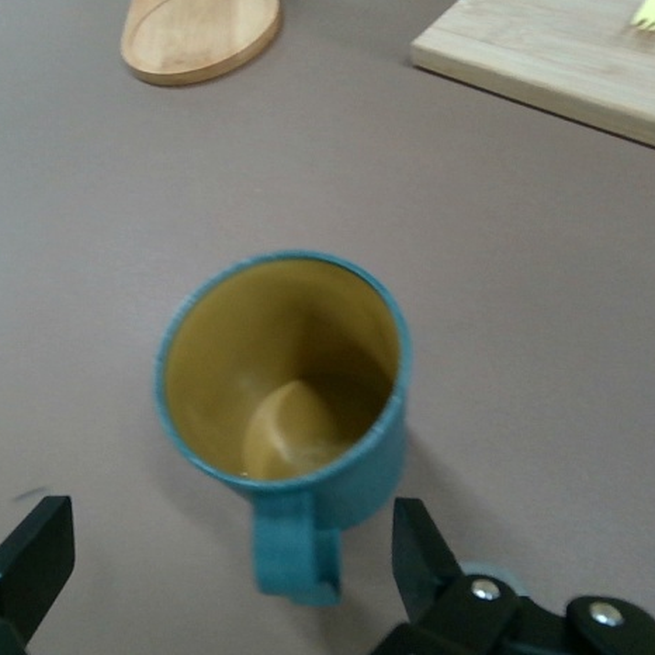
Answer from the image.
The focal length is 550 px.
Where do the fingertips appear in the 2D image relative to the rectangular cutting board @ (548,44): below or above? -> The fingertips appear below the rectangular cutting board @ (548,44) in the 2D image.
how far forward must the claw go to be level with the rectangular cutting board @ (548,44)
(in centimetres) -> Still 18.9 cm.
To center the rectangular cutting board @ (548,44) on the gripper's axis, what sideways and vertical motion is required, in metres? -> Move 0.184 m right and 0.219 m up.
